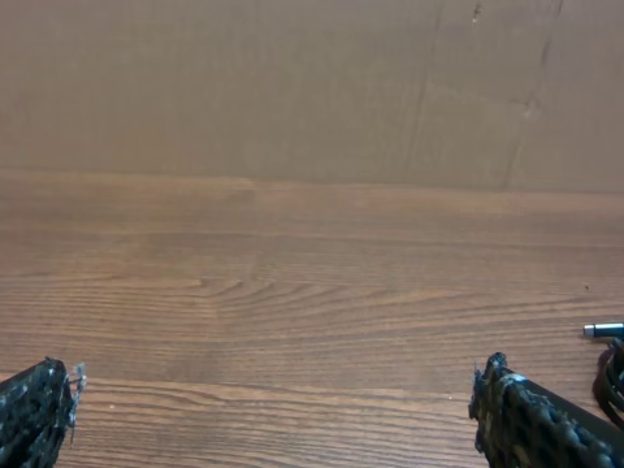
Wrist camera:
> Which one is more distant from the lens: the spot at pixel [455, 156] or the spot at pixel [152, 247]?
It would be the spot at pixel [455, 156].
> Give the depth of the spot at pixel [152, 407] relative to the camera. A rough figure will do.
27cm, roughly.
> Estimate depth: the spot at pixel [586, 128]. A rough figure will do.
Estimated at 60cm.
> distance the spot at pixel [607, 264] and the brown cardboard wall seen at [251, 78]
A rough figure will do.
It's about 47cm.
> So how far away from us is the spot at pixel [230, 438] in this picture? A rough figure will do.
Estimated at 26cm.
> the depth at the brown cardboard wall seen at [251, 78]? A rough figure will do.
Its depth is about 55cm.
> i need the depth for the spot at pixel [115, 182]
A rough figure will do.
Approximately 58cm.
